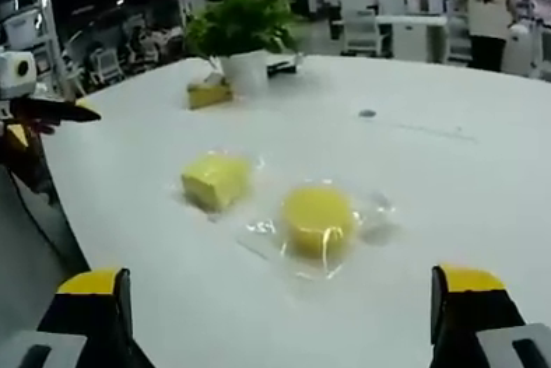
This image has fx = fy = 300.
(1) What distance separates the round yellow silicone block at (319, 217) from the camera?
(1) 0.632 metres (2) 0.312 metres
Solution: 2
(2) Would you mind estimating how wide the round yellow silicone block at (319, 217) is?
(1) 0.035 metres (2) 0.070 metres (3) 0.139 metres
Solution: 2
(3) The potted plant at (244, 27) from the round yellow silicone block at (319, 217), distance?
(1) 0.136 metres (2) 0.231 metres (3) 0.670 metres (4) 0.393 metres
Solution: 3
